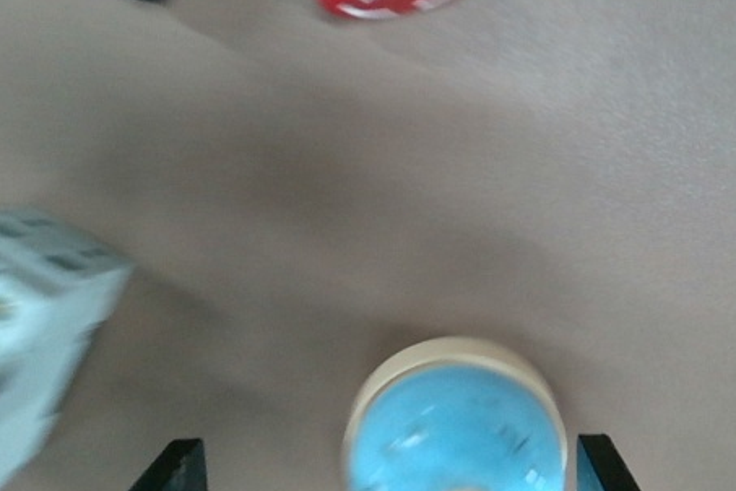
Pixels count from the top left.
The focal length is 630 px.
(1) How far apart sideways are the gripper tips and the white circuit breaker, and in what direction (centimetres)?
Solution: Lining my fingers up with the white circuit breaker takes a sideways move of 8.6 cm to the left.
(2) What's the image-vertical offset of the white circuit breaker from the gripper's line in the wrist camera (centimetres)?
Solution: According to the wrist camera, the white circuit breaker sits relative to the claw's center line at 4.5 cm up.
